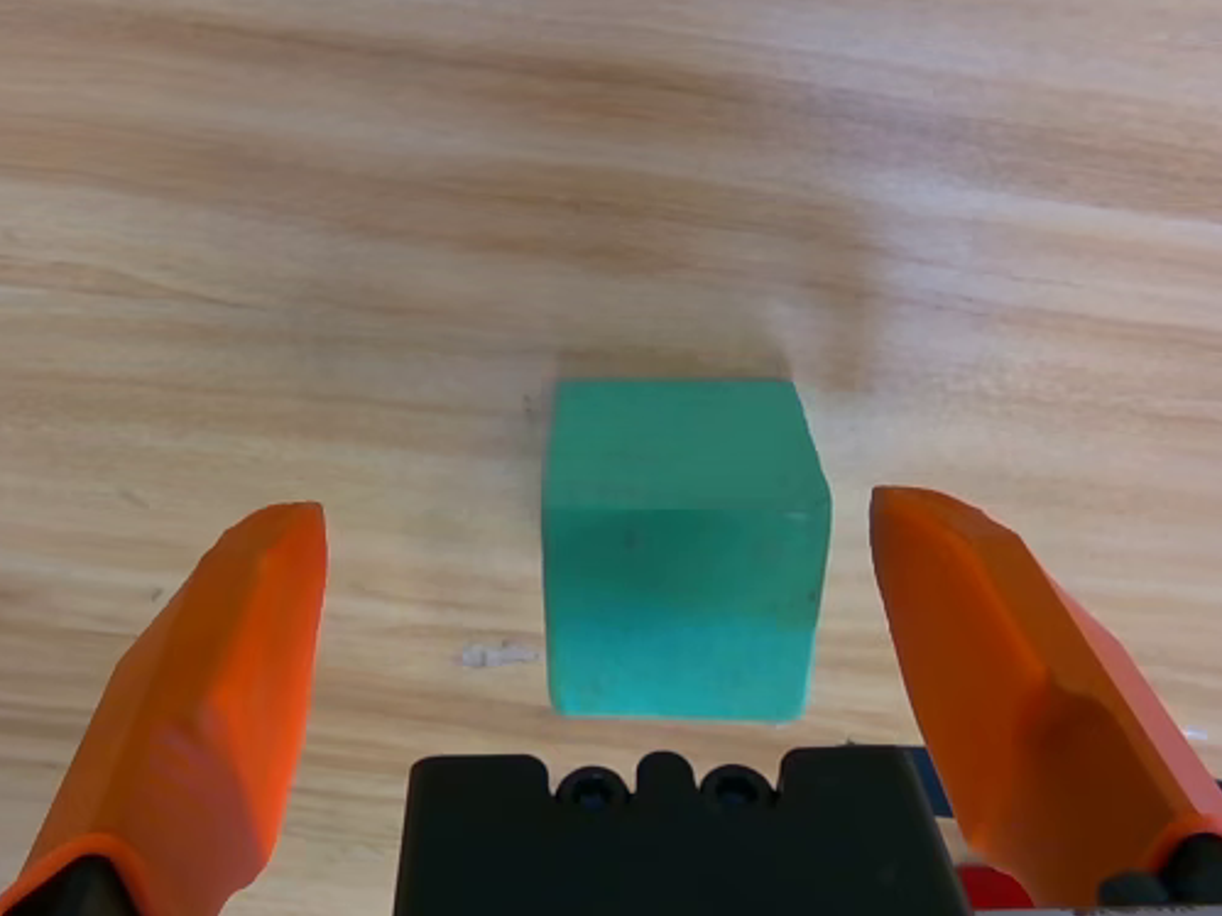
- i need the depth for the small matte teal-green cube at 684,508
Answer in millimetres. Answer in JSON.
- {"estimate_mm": 132}
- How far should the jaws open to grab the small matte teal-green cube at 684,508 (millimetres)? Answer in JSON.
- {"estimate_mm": 39}
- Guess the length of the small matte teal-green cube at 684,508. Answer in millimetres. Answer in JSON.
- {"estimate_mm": 55}
